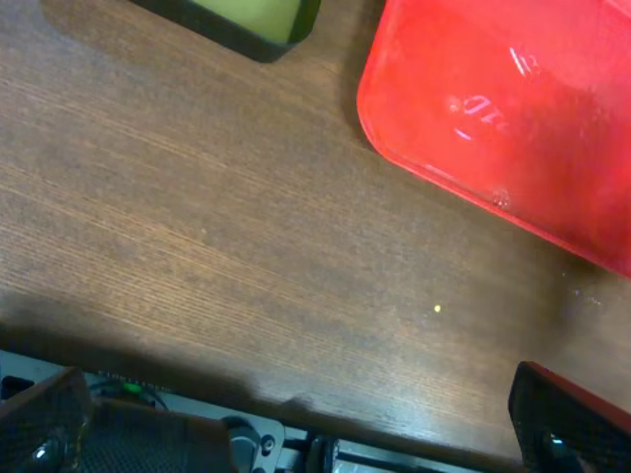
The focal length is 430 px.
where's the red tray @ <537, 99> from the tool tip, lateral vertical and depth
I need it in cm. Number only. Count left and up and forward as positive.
-22.4, 1.2, 35.5
